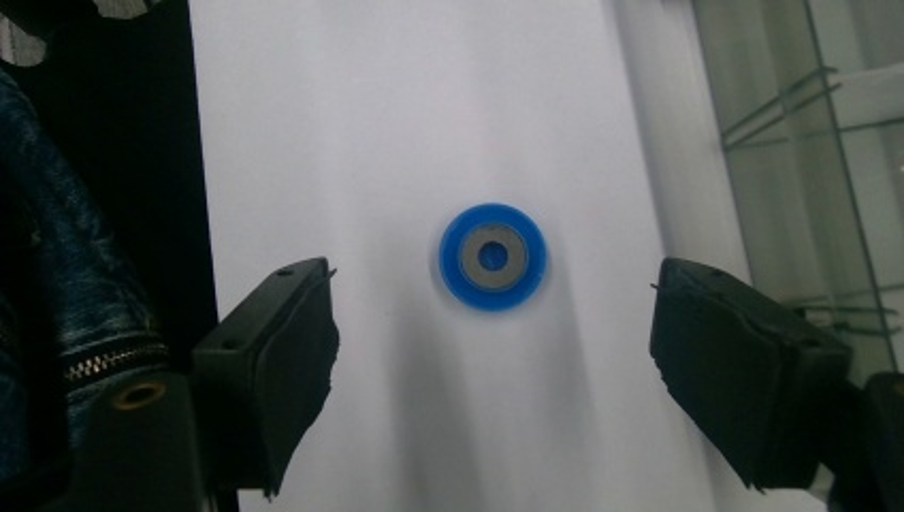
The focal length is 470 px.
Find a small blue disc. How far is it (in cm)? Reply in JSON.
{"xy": [493, 246], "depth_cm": 12.8}
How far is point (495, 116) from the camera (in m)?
0.136
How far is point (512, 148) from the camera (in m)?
0.136
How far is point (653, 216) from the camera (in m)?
0.133
